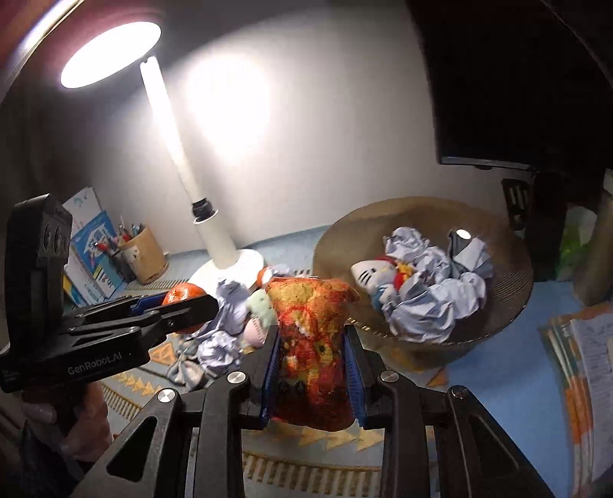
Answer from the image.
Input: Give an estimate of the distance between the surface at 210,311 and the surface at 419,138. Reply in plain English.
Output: The distance is about 350 millimeters.
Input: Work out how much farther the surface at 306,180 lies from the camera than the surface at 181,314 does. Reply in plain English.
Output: Depth difference is 238 millimeters.
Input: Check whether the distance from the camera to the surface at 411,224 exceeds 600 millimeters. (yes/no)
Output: no
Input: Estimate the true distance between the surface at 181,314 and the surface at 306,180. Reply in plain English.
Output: 305 millimeters or so.
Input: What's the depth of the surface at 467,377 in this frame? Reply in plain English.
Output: Roughly 181 millimeters from the viewpoint.
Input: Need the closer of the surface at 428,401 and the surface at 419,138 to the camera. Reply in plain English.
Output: That would be the surface at 428,401.
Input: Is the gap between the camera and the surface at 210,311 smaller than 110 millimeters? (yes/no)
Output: no
